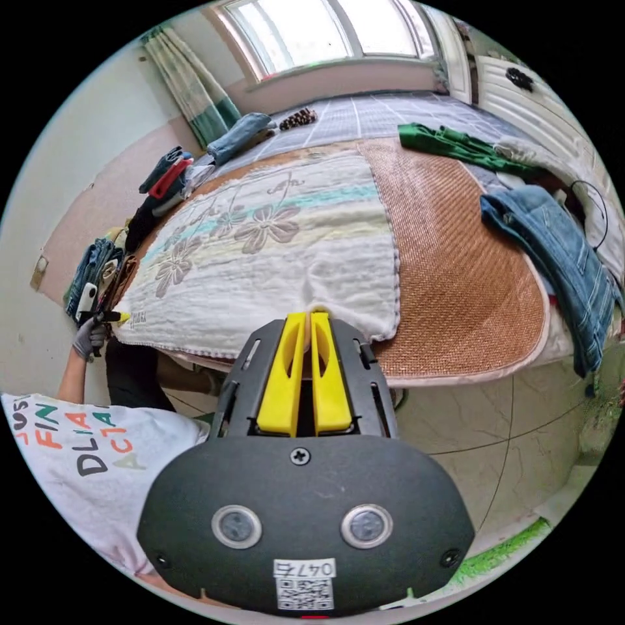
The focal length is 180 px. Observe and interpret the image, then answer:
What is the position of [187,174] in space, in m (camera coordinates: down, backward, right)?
(-0.704, -0.599, -0.628)

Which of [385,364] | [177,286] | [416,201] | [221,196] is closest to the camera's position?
[385,364]

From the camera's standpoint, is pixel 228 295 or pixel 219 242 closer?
pixel 228 295

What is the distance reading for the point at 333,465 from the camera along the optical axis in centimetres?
4.3

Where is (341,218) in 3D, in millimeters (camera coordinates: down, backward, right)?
(-169, -281, 44)

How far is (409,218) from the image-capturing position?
0.244 metres

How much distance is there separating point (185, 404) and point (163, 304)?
0.873 m

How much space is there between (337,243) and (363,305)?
0.112 m

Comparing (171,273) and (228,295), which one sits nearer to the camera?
(228,295)

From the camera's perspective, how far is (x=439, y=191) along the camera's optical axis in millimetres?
247

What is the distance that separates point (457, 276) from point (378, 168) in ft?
1.025

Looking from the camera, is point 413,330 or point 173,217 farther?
point 173,217

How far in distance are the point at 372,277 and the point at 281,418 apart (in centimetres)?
20.5

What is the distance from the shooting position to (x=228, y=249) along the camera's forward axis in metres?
0.315

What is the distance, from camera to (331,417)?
62 mm

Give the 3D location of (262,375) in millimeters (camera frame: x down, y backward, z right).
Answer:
(25, -76, -23)

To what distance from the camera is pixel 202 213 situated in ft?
1.474

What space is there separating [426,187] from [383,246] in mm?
192

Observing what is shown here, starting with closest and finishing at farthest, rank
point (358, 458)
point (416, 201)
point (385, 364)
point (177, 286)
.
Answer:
point (358, 458) → point (385, 364) → point (416, 201) → point (177, 286)

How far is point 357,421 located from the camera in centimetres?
6.0

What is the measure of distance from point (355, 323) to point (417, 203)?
0.810 feet

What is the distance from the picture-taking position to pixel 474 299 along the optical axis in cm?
17.4

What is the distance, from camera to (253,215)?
34.7 centimetres
